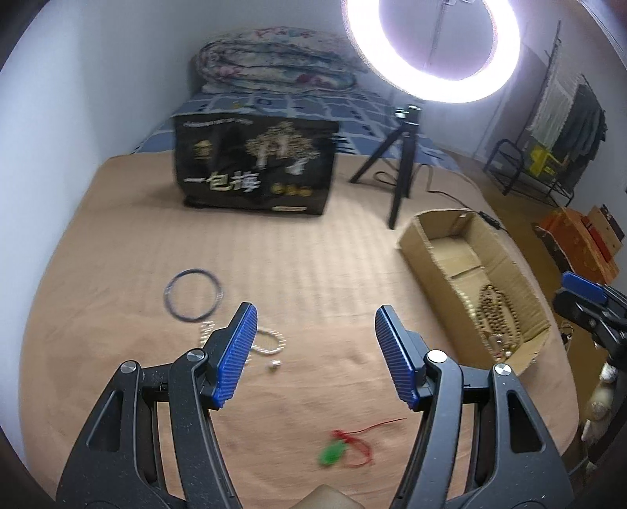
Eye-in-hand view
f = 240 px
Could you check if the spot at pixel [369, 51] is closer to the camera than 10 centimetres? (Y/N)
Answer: N
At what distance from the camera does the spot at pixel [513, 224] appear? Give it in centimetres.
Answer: 117 centimetres
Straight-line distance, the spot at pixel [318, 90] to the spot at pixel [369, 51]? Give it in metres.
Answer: 0.81 metres
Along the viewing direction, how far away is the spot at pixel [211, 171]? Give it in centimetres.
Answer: 31 centimetres
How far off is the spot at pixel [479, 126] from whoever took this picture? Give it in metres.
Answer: 1.53 metres
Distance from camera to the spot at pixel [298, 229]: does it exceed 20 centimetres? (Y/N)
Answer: Y
